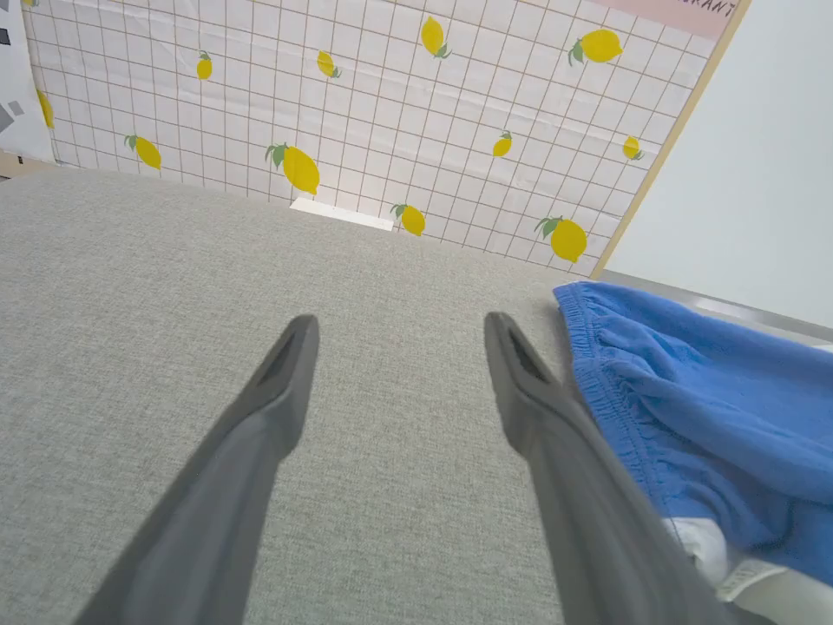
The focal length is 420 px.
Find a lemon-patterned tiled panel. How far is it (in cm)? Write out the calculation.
Pixel: (371, 113)
Edges: (52, 137), (676, 137)
Apparent size = 676 - 52 = 624 px
Real size ≈ 126.8 cm
Depth = focal length × real size / apparent size = 420 × 126.8 / 624 = 85.3 cm
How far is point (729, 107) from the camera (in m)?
0.87
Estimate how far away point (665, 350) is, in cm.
27.1
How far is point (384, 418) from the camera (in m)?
0.21
